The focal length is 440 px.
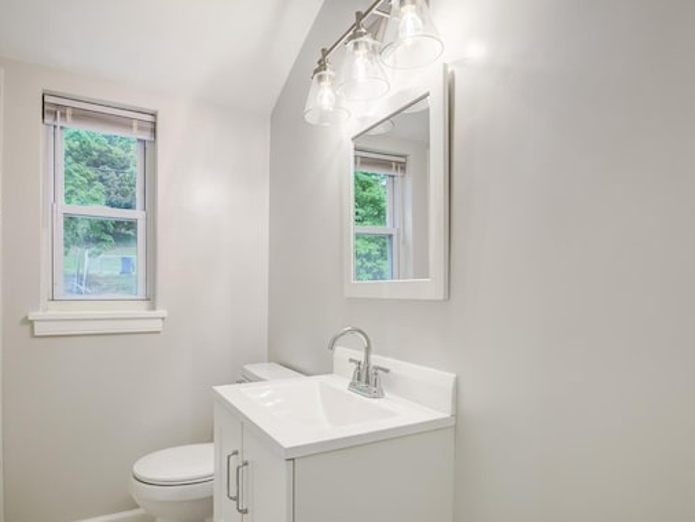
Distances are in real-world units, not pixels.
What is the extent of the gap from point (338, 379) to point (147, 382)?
1.09 m

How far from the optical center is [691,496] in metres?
0.74

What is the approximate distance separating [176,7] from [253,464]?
184 cm

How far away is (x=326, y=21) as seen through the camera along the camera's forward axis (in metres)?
1.97

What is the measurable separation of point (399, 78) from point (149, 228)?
1486 millimetres

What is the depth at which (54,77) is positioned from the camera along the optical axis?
1.98 m

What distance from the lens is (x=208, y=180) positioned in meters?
2.33

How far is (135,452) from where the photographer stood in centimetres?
208

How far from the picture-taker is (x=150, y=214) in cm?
223

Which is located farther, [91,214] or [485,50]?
[91,214]

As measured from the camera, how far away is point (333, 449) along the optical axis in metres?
1.00

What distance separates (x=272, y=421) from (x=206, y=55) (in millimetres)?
1768

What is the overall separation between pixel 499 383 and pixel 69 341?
1.88m

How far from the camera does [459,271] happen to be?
48.4 inches

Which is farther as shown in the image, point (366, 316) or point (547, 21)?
point (366, 316)

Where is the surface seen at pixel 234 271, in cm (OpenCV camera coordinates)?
(-63, 6, 239)

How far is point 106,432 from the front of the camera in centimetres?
202

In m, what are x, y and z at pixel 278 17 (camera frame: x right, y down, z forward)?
(-0.32, -1.10, 2.02)

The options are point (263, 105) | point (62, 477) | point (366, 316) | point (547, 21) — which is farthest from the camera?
point (263, 105)

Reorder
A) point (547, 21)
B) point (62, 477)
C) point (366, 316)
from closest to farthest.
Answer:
1. point (547, 21)
2. point (366, 316)
3. point (62, 477)

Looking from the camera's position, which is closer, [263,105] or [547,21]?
[547,21]

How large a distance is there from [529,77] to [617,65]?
203 mm

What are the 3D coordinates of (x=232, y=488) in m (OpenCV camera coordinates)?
(-0.36, 0.70, 1.30)
